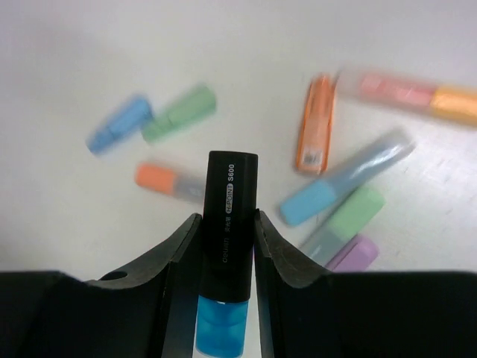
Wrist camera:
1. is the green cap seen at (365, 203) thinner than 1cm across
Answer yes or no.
No.
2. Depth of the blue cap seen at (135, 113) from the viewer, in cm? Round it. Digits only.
29
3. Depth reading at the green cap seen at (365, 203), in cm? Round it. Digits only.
23
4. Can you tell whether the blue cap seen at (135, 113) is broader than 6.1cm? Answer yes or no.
No.
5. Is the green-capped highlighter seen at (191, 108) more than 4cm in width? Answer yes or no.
No.
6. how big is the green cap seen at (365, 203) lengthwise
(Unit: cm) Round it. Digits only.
5
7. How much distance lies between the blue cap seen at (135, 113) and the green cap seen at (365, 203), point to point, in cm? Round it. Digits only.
23
